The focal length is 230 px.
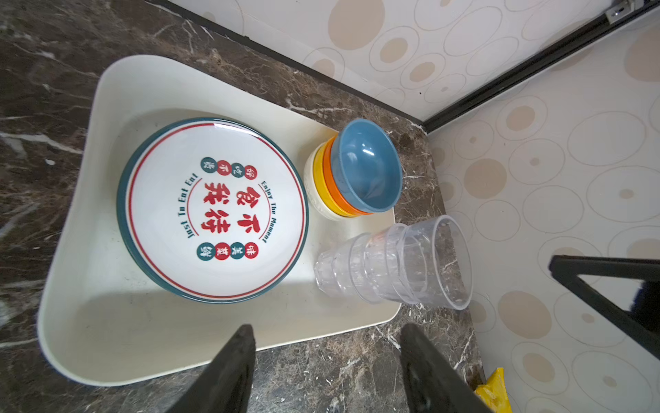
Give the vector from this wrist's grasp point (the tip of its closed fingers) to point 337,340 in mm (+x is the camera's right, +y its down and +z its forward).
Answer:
(16, 137, 254)

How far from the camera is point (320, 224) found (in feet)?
1.236

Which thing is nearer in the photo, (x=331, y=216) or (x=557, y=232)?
(x=331, y=216)

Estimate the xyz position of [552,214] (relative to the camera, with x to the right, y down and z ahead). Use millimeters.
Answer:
(522, 18, 538)

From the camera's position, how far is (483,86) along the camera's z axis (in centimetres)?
63.3

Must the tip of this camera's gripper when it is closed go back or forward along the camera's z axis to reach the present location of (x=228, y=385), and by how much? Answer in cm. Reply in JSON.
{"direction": "back", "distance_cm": 2.5}

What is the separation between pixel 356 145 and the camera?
329 mm

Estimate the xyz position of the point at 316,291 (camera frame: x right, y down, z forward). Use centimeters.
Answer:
(-1.6, 11.8, 34.3)

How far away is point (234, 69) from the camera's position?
0.355 meters

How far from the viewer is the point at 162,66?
219 millimetres

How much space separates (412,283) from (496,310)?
571 millimetres

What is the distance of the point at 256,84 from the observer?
0.373 metres

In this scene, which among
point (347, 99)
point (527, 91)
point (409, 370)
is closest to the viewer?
point (409, 370)

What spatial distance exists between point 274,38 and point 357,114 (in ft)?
0.694

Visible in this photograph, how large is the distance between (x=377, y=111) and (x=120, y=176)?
1.684 feet

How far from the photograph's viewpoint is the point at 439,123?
0.727 m

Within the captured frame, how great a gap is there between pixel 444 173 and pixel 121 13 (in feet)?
2.553

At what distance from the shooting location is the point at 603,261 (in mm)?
182

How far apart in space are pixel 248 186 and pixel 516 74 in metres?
0.697

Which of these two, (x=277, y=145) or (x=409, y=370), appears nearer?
(x=409, y=370)

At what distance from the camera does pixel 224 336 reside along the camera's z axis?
0.255m

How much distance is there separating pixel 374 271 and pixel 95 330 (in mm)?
255

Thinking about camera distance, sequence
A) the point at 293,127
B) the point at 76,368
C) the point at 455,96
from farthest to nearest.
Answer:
the point at 455,96 → the point at 293,127 → the point at 76,368

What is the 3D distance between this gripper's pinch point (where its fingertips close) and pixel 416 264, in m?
0.153

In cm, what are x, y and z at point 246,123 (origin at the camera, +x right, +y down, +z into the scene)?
(-10.7, -10.1, 30.5)

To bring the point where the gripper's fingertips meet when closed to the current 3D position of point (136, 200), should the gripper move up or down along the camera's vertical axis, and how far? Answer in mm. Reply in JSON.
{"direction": "up", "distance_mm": 56}

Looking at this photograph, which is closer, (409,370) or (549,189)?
(409,370)
